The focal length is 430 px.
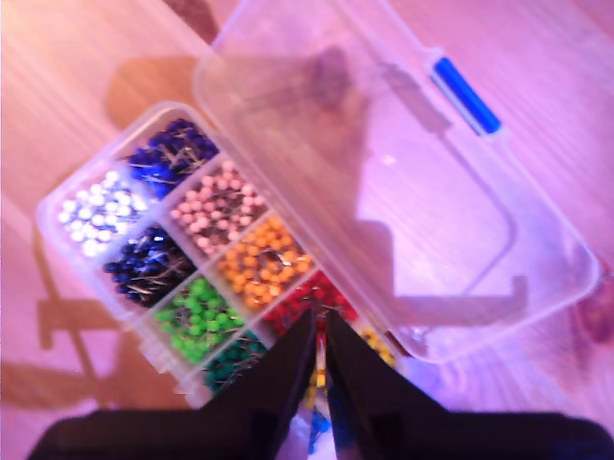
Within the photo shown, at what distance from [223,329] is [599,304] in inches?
5.52

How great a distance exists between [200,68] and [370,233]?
0.088m

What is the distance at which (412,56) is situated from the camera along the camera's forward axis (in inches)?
6.35

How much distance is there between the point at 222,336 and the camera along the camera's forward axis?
0.153 meters

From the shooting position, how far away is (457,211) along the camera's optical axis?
163 mm

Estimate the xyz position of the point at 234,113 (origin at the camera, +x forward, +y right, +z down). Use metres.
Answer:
(0.160, -0.029, -0.044)

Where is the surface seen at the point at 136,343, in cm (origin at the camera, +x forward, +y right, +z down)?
(16.4, -6.6, 4.2)

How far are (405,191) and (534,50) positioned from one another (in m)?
0.071

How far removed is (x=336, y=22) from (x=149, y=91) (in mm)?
73

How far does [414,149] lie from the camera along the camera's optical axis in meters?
0.162

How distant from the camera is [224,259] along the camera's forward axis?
0.499ft

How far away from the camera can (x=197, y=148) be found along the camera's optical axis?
0.504ft

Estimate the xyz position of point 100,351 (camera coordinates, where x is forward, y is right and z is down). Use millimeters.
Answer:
(164, -80, 45)

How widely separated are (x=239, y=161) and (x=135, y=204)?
3.9 centimetres

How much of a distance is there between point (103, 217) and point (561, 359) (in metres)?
0.176

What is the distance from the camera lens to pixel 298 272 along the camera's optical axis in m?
0.154

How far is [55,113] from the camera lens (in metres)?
0.161

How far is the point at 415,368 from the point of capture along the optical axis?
165 millimetres
